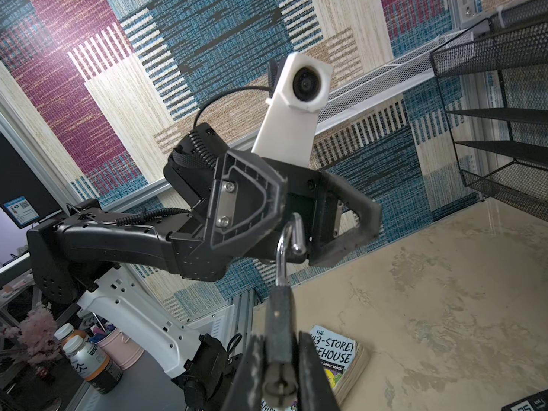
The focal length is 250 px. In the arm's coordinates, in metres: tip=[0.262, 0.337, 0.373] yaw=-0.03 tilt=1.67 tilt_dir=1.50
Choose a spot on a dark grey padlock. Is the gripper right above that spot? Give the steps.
Dark grey padlock: pixel (279, 317)
Spot straight below the gripper: (277, 353)
Offset right in the picture ~ 0.006 m
Offset up in the picture ~ 0.003 m
Picture right, in the arm's axes = (cos(yaw), sin(yaw)) = (cos(-0.03), sin(-0.03)) = (1.000, -0.030)
Picture up, in the arm's axes = (-sin(yaw), cos(yaw)) = (0.030, 1.000)
Move = offset right * picture right + offset up * picture up = 0.006 * (1.000, -0.030) + 0.003 * (0.030, 1.000) = (0.006, 0.003) m
Target = tip + move = (0.262, 0.337) + (0.006, 0.003) = (0.268, 0.340) m
Length of the move = sqrt(0.006**2 + 0.003**2) = 0.007 m
Lined up (within 0.02 m)? 0.007 < 0.02, so yes
